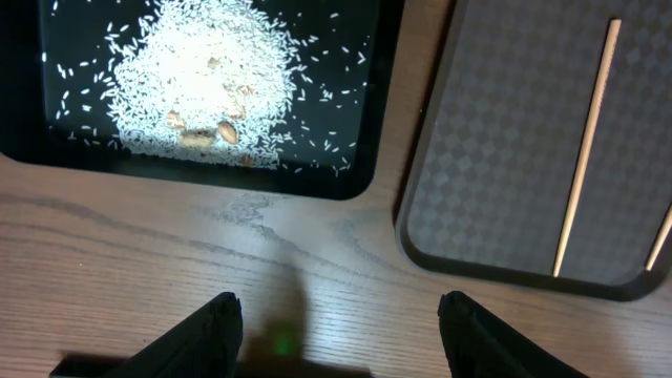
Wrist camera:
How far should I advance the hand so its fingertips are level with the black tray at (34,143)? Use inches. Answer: The black tray at (34,143) is 7 in ahead.
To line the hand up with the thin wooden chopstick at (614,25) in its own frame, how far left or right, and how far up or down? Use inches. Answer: Go 9 in right and 3 in up.
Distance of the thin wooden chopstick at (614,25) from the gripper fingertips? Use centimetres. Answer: 36 cm, roughly.
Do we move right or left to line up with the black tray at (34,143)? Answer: It's left for the black tray at (34,143).
